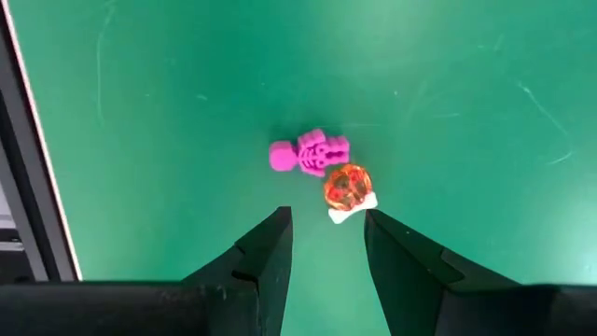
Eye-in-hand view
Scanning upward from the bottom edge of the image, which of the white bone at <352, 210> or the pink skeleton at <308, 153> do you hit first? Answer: The white bone
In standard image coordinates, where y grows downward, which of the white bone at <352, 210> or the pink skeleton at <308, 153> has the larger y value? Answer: The white bone
